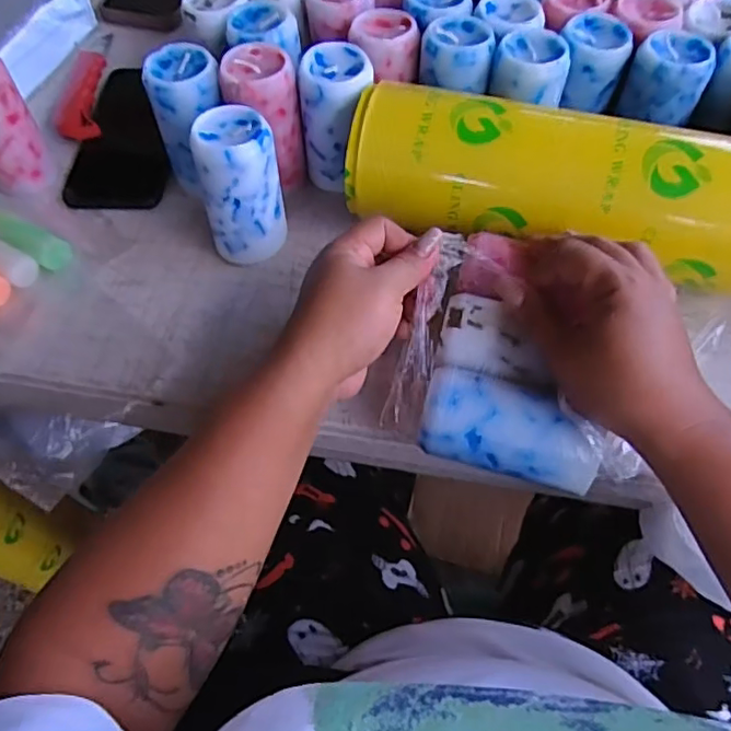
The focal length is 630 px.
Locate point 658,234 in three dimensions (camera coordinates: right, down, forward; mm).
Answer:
(176, -79, 378)

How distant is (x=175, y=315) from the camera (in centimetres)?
42.7

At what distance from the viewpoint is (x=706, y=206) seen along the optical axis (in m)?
0.366

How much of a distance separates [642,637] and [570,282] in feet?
0.868

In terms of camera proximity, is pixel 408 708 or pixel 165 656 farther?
pixel 165 656

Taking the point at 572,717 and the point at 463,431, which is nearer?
the point at 572,717

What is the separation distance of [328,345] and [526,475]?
0.414ft

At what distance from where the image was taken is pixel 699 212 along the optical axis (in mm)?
368

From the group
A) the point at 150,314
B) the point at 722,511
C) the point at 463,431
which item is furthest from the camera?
the point at 150,314

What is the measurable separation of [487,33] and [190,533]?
0.378 metres

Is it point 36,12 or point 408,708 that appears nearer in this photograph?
point 408,708

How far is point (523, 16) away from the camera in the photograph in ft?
1.467

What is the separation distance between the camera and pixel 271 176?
40.6 centimetres

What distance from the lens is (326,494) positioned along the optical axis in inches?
20.66

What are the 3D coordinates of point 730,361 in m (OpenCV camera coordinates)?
(0.229, -0.002, 0.393)

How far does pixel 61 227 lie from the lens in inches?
18.57

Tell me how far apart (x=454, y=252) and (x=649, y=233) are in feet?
0.394

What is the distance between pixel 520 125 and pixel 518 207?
0.049 m

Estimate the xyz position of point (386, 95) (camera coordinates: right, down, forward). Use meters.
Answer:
(0.014, -0.172, 0.399)

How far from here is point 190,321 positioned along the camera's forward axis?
0.425 meters

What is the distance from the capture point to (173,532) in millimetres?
295

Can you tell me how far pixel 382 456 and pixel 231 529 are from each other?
0.124 meters

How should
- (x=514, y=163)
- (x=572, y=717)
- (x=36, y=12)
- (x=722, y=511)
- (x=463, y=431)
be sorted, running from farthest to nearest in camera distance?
(x=36, y=12), (x=514, y=163), (x=463, y=431), (x=722, y=511), (x=572, y=717)
